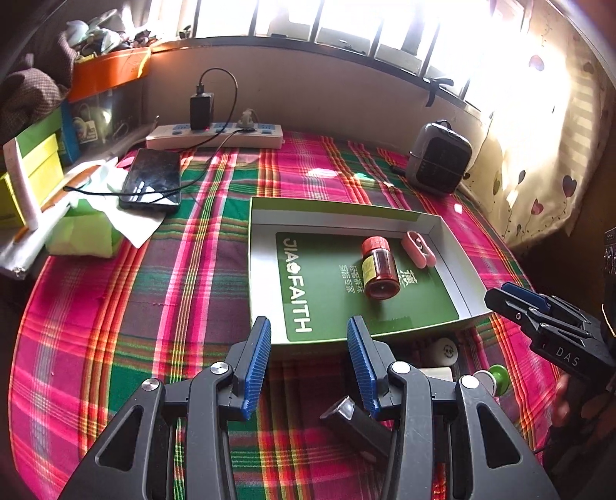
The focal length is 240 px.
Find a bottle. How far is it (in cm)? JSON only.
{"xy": [379, 269], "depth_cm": 19.0}
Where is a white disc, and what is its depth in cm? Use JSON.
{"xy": [445, 350], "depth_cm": 16.7}
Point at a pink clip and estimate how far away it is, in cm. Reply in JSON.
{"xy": [418, 248], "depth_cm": 24.7}
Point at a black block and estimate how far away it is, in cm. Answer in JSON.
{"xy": [354, 423], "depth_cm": 11.5}
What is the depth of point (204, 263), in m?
0.201
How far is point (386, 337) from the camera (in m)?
0.152
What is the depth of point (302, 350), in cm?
14.3
